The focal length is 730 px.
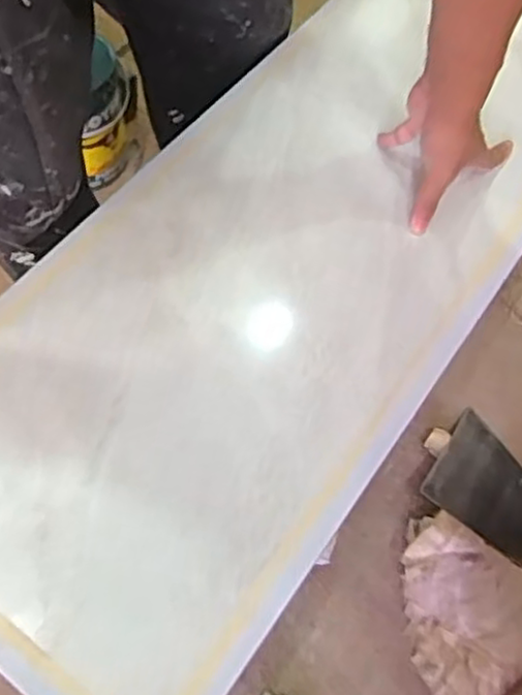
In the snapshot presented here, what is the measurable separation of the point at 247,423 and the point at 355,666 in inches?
7.41

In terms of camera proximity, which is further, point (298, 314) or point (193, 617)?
point (298, 314)

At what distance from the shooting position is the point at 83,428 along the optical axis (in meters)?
0.563

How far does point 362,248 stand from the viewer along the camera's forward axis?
2.092 ft

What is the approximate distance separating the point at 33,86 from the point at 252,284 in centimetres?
23.2

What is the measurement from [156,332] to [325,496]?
187 millimetres

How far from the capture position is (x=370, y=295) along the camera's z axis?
614mm

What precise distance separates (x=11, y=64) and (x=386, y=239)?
0.337m

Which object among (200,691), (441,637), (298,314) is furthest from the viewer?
(298,314)

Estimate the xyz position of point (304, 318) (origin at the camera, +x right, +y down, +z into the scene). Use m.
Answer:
(0.036, -0.025, 0.606)

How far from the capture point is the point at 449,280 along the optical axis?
628mm

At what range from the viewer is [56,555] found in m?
0.520

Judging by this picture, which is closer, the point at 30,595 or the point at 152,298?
the point at 30,595

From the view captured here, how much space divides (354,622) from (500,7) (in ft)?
1.429

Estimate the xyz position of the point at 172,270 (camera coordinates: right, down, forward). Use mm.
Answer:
(-76, -67, 623)

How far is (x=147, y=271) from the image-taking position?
2.044 ft

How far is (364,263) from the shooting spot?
0.631 meters

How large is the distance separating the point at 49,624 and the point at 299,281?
319 millimetres

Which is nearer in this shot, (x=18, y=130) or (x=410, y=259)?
(x=18, y=130)

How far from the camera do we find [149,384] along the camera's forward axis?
0.578 m

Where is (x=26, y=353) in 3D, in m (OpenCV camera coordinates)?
(-0.187, 0.004, 0.589)

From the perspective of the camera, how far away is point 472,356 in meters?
0.663

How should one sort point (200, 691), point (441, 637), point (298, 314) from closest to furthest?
point (200, 691), point (441, 637), point (298, 314)
